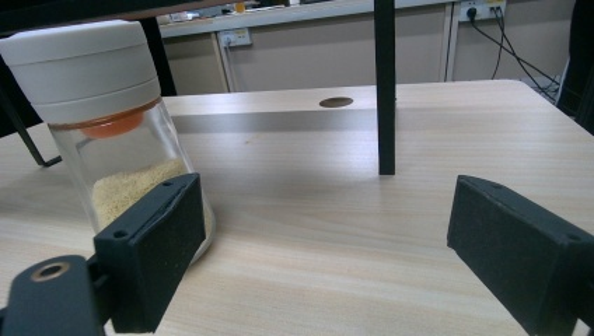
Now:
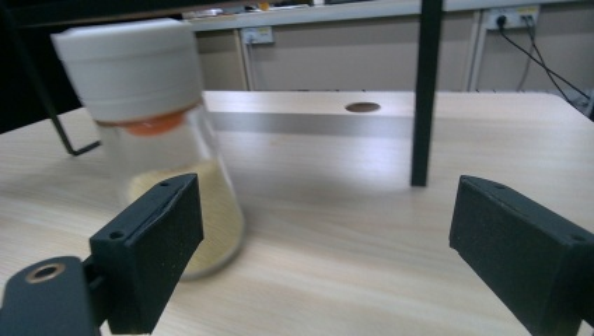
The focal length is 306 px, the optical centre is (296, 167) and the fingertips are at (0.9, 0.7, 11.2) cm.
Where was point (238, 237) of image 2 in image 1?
[209, 234]
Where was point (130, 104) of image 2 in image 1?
[84, 105]
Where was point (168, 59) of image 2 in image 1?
[120, 58]
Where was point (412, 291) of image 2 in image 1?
[379, 274]
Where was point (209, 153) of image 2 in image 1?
[173, 152]
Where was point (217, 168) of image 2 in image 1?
[182, 167]
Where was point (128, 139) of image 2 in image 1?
[86, 142]
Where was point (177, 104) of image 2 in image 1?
[135, 103]
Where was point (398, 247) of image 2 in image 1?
[366, 233]
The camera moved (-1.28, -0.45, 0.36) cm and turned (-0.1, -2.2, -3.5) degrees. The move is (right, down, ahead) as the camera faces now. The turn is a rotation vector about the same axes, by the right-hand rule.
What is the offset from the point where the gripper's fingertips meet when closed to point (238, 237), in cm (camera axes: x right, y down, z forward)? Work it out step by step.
Match in image 1: (209, 234)
Lens distortion: small
With the camera's turn undone = (209, 234) rotated by (0.1, 2.2, 3.5) degrees = (218, 228)
Disparity in x = 218 - 238 = -20 px
Pixels from centre = 218 - 296 = -78 px
Depth = (focal length · move right - pixels from centre · move ahead) / disparity = (306 · (-1.28) - (-78) · 0.36) / (-20) = (-391.68 - (-28.08)) / (-20) = -363.6 / (-20) = 18.2 cm
Right of the camera = (x - centre x) · depth / focal length = (238 - 296) · 18.2 / 306 = -3.4 cm
Down from the camera = (y - centre y) · depth / focal length = (237 - 167) · 18.2 / 306 = 4.2 cm
Offset = (right, down, depth) - fingertips = (-3.4, 4.2, 18.2) - (0.9, 0.7, 11.2) = (-4.3, 3.5, 7.0) cm
If I closed now, would that point be between the fingertips? no
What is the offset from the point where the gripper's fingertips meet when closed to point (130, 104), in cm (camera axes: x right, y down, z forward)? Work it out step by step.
Match in image 1: (84, 105)
Lens distortion: small
With the camera's turn undone = (84, 105) rotated by (0.1, 2.2, 3.5) degrees = (105, 94)
Disparity in x = 105 - 130 = -25 px
Pixels from centre = 105 - 296 = -191 px
Depth = (focal length · move right - pixels from centre · move ahead) / disparity = (306 · (-1.28) - (-191) · 0.36) / (-25) = (-391.68 - (-68.76)) / (-25) = -322.92 / (-25) = 12.9 cm
Right of the camera = (x - centre x) · depth / focal length = (130 - 296) · 12.9 / 306 = -7.0 cm
Down from the camera = (y - centre y) · depth / focal length = (104 - 167) · 12.9 / 306 = -2.7 cm
Offset = (right, down, depth) - fingertips = (-7.0, -2.7, 12.9) - (0.9, 0.7, 11.2) = (-7.9, -3.4, 1.7) cm
If I closed now, would that point be between the fingertips? no
